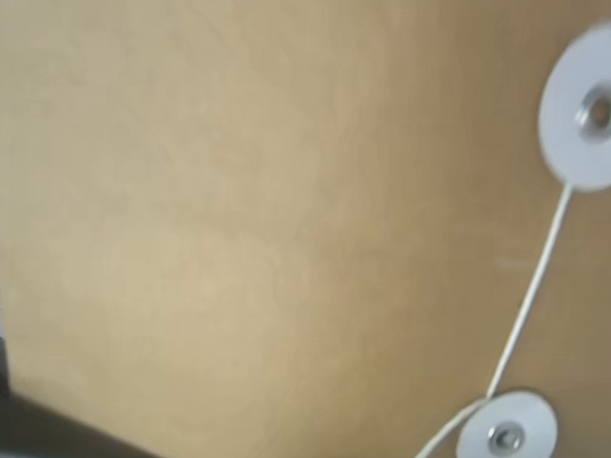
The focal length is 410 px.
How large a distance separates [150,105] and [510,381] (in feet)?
0.29

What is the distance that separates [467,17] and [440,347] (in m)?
0.06

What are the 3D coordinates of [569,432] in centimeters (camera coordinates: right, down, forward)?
(6.4, 4.6, 8.7)

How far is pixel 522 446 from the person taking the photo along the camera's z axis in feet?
0.28

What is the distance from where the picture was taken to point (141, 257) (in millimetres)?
78

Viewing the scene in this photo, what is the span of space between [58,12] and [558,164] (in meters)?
0.09

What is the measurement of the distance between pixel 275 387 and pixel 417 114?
0.06 meters

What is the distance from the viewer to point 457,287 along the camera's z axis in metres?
0.08

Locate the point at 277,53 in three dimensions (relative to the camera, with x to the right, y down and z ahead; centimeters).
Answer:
(-0.4, -2.6, 6.9)

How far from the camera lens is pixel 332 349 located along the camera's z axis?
0.08 m

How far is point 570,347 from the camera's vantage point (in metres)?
0.08

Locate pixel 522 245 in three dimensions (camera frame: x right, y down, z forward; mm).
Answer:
(44, 3, 79)

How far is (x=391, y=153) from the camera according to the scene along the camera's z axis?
0.07m

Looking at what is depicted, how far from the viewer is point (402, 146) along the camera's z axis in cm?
7.4

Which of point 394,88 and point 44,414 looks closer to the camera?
point 394,88

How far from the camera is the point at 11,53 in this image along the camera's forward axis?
0.237ft

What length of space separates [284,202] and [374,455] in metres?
0.06

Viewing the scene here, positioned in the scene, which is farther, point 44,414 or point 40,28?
point 44,414

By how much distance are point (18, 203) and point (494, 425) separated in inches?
4.16

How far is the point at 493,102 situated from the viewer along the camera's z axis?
73 mm
